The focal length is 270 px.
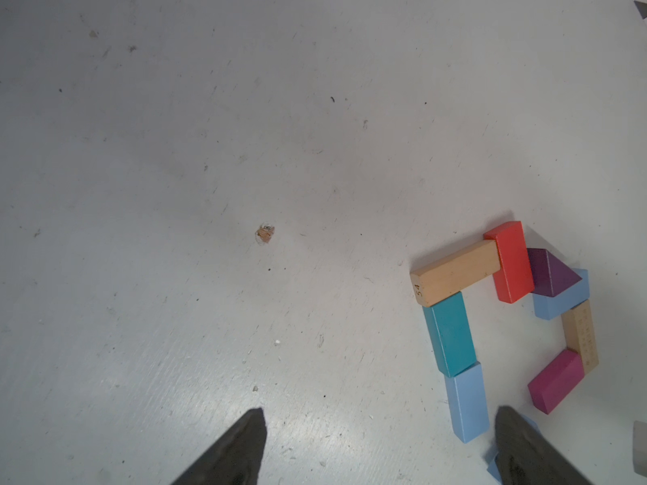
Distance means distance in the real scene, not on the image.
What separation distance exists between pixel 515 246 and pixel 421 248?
87 mm

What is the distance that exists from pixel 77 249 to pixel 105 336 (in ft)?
0.146

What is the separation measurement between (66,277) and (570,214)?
401 millimetres

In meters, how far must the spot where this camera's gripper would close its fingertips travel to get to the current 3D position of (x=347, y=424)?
0.129

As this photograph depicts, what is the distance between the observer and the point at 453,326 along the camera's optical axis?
201mm

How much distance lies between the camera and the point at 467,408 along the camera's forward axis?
0.210 meters

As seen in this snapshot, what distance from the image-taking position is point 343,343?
7.63 inches

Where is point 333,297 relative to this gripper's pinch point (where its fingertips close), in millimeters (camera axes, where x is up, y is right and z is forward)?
(18, -5, 98)

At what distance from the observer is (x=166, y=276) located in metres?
0.166

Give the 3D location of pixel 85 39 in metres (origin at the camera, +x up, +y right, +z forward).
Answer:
(0.093, -0.114, 0.154)

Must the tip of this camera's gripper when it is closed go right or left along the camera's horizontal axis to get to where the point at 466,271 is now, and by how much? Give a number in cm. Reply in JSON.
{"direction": "right", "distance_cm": 10.1}

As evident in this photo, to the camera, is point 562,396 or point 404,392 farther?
point 562,396

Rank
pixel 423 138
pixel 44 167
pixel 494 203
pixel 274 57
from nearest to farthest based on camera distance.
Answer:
1. pixel 44 167
2. pixel 274 57
3. pixel 423 138
4. pixel 494 203

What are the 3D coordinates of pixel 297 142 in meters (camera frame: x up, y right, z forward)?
(0.060, -0.015, 0.181)

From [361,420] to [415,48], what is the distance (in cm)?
26.6

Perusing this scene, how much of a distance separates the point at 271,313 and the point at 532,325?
0.251 metres

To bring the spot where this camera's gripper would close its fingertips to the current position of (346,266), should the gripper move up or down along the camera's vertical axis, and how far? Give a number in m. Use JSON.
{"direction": "up", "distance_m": 0.038}

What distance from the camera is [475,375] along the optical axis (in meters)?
0.210

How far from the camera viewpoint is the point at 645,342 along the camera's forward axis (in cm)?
29.5

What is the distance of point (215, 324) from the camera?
173mm

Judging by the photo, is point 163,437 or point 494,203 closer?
point 163,437

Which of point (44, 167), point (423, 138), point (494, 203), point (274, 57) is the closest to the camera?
point (44, 167)

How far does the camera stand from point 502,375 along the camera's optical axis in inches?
9.30

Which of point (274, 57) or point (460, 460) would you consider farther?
point (460, 460)

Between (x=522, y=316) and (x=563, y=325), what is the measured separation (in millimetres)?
64

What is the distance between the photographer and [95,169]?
0.157 meters

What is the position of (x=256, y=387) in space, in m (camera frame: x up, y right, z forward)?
(-0.089, -0.042, 0.180)
